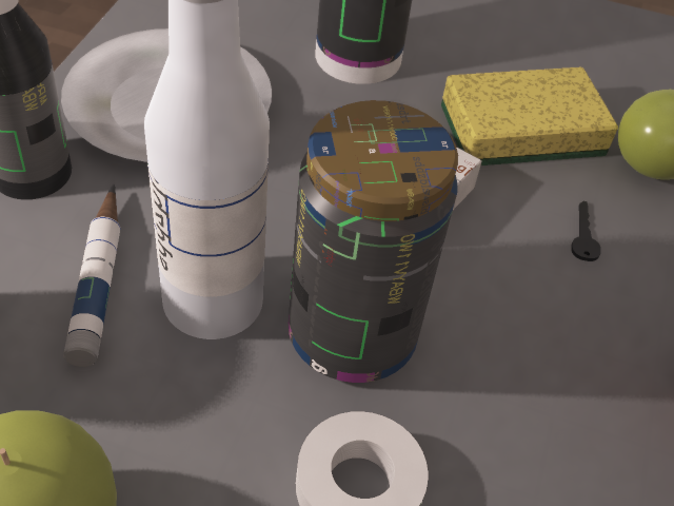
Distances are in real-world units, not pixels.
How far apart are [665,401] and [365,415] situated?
176 mm

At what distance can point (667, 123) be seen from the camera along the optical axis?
59.0 centimetres

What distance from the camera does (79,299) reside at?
1.638 ft

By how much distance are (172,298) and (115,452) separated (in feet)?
0.292

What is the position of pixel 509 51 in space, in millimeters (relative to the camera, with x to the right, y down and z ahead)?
(138, -161, 717)

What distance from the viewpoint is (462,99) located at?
2.058ft

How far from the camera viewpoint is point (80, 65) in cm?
63.8

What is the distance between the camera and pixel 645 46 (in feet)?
2.413

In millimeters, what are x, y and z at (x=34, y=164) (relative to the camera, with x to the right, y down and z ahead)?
(-189, -55, 549)

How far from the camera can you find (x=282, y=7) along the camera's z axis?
73.1cm

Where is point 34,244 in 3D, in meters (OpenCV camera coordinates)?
(-0.188, -0.006, 0.545)

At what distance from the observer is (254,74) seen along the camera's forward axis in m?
0.649

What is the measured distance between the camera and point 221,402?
48.4cm

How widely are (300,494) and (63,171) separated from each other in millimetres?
270

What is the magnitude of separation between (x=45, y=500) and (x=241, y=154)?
6.81 inches

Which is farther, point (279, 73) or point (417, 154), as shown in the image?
point (279, 73)

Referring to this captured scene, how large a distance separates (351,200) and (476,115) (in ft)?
0.826

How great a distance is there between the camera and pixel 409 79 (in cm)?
68.2

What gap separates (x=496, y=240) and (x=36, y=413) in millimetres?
312
